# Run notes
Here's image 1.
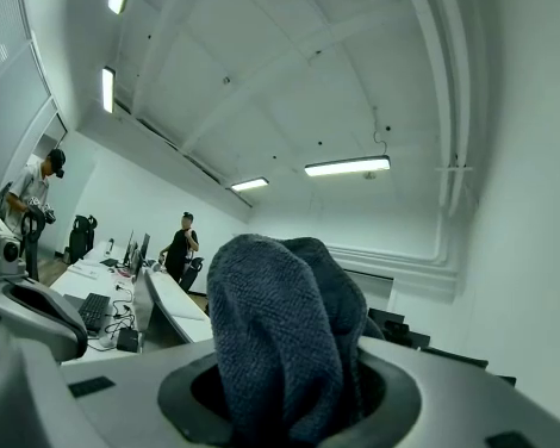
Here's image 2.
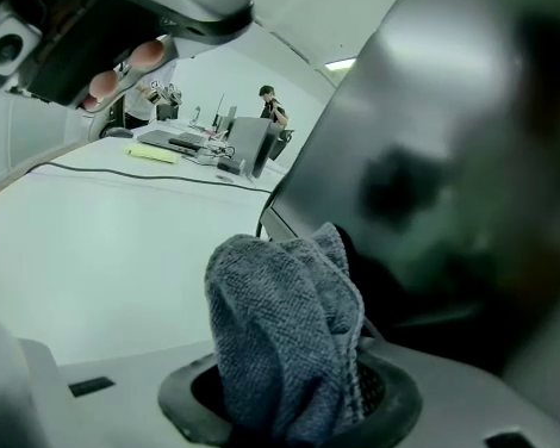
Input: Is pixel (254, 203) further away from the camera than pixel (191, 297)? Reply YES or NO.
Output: YES
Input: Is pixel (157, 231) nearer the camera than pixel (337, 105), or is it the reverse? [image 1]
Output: It's pixel (337, 105).
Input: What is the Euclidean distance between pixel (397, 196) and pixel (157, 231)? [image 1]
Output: roughly 5.19 m
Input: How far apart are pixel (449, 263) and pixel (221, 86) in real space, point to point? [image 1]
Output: roughly 4.19 m
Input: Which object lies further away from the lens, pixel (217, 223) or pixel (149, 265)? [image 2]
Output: Farther: pixel (217, 223)
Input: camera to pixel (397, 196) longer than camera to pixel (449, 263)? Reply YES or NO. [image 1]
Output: YES
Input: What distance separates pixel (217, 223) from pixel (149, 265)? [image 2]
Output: Somewhere around 0.17 m.
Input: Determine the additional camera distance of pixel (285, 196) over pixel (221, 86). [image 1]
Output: 2.55 m, approximately.
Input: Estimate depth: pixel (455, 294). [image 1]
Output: It's roughly 1.78 m from the lens.
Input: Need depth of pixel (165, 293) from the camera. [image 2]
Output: Looks like 0.17 m.
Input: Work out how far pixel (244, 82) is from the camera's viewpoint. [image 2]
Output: It's roughly 3.61 m from the lens.
